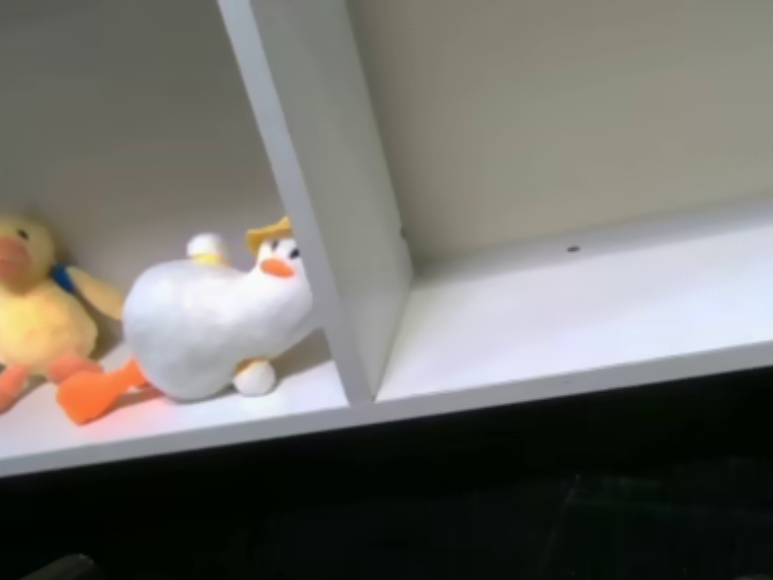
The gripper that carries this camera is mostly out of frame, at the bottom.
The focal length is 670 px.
1. teleop check: sideways distance from claw to the yellow duck plush at (45, 327) in m?
0.257 to the left
2. how far ahead along the gripper direction is the yellow duck plush at (45, 327)
Report lengths in m. Digits only.
0.323
3. how far do I still have to push forward to be even with the white goose plush at (216, 317)
Report lengths in m. Digits only.
0.238
4. Is the white goose plush at (216, 317) to your left, gripper-wise? Reply YES or NO.
YES
